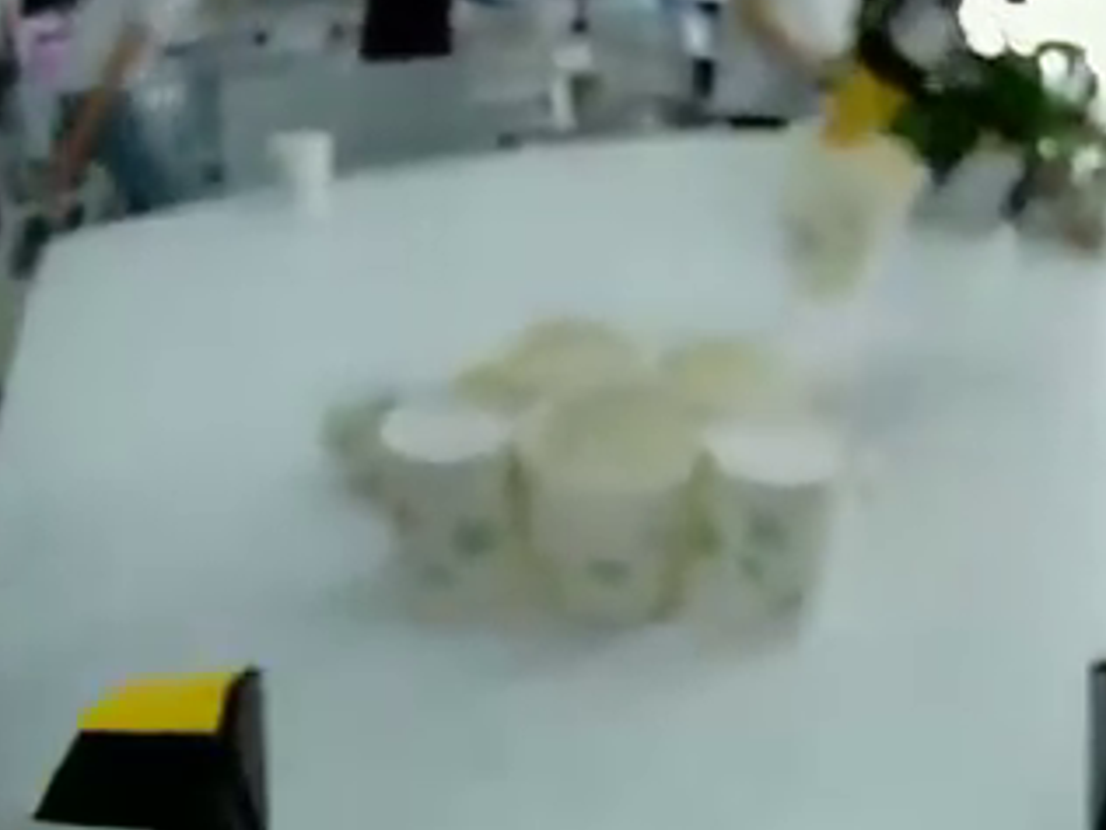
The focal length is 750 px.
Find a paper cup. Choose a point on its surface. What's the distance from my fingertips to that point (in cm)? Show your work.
Where the fingertips would meet: pixel (635, 645), depth ≈ 12.4 cm
Paper cup: pixel (771, 474), depth ≈ 26.9 cm
Ahead = object depth - fingertip depth = 26.9 - 12.4 = 14.5 cm
Right of the fingertips ≈ 4.7 cm
Down from the fingertips ≈ -0.8 cm
Total distance = sqrt(ahead^2 + right^2 + down^2) = sqrt(14.5^2 + 4.7^2 + (-0.8)^2) = 15.3 cm
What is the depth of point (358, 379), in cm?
48.3
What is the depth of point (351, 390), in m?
0.47
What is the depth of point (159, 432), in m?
0.41
